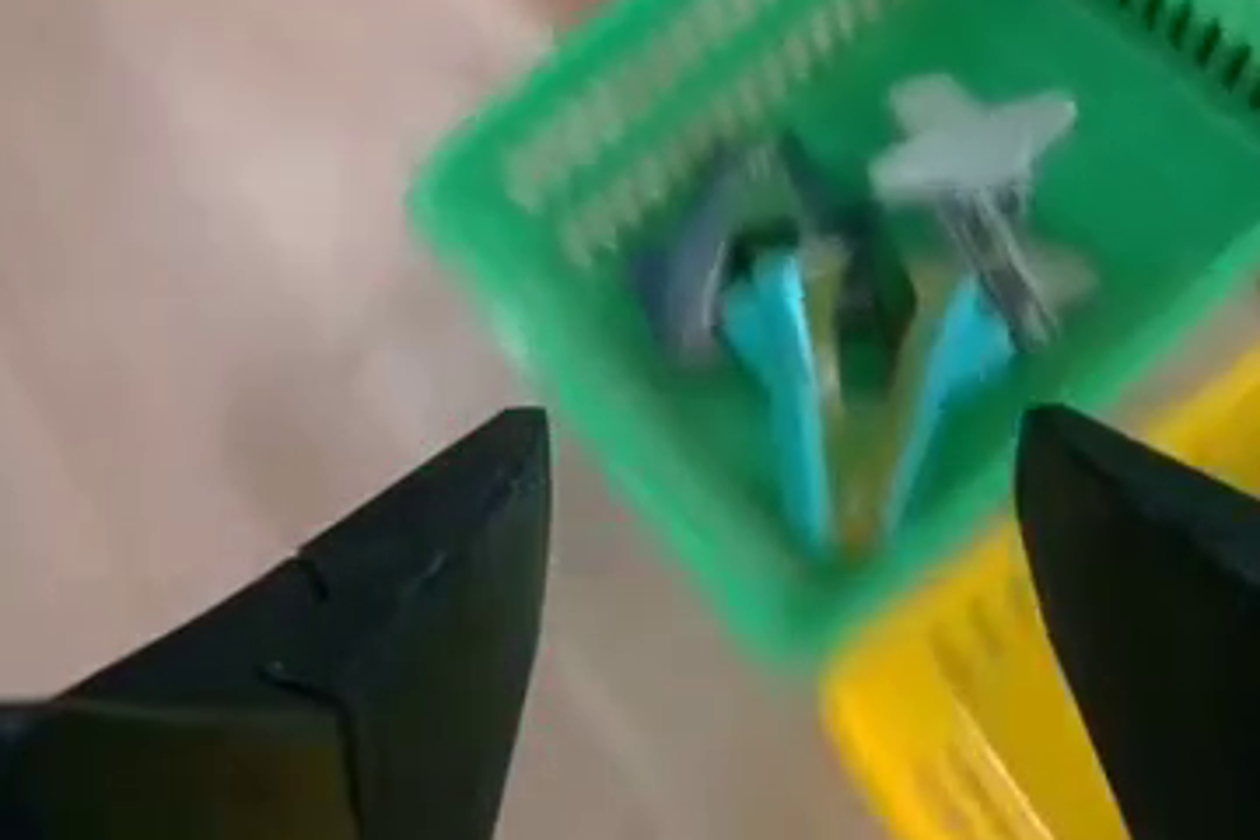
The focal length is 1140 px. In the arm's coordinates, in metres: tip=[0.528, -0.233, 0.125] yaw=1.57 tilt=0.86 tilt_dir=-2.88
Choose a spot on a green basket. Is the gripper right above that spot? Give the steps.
Green basket: at (953, 222)
Going straight down, the gripper lands at: (897, 577)
Gap right in the picture: about 0.013 m
Gap up in the picture: about 0.071 m
Picture right, in the arm's axes = (cos(yaw), sin(yaw)) = (cos(1.57), sin(1.57)) = (0.001, 1.000)
Picture up, in the arm's axes = (-sin(yaw), cos(yaw)) = (-1.000, 0.001)
Move = gap right * picture right + gap up * picture up = 0.013 * (0.001, 1.000) + 0.071 * (-1.000, 0.001) = (-0.071, 0.013) m
Goal = tip + move = (0.528, -0.233) + (-0.071, 0.013) = (0.457, -0.220) m
Length of the move = sqrt((-0.071)^2 + 0.013^2) = 0.072 m
Lined up (within 0.02 m)? 0.072 >= 0.02, so no
